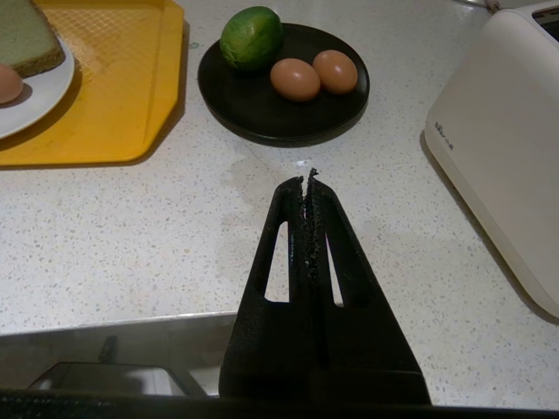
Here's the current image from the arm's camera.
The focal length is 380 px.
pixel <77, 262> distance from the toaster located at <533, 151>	15.2 inches
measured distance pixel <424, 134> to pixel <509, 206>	5.8 inches
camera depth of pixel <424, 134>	17.3 inches
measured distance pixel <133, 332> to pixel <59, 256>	3.8 inches
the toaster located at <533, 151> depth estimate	11.4 inches
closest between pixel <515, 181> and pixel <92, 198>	Pixel <515, 181>
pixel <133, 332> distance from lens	12.4 inches
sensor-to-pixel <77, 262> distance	12.9 inches
